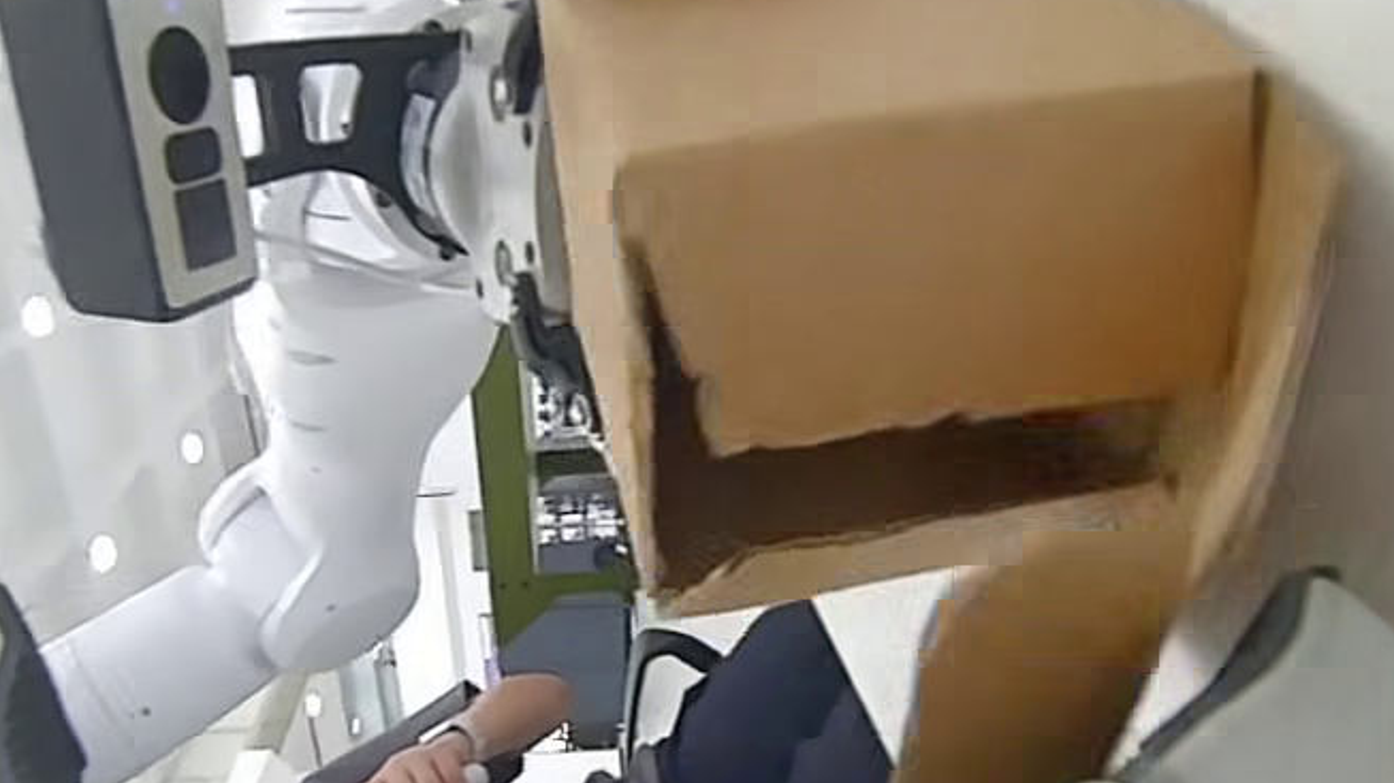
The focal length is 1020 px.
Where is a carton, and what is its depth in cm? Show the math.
Position in the image: (948, 240)
Edges: (619, 480), (1302, 359)
Span in the image = √((1302 - 619)² + (480 - 359)²) = 694 px
Physical span ≈ 8.3 cm
Depth = focal length · physical span / span in the image = 1020 · 8.3 / 694 = 12.2 cm
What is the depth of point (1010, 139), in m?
0.11
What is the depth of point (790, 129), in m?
0.11
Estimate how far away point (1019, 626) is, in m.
0.10
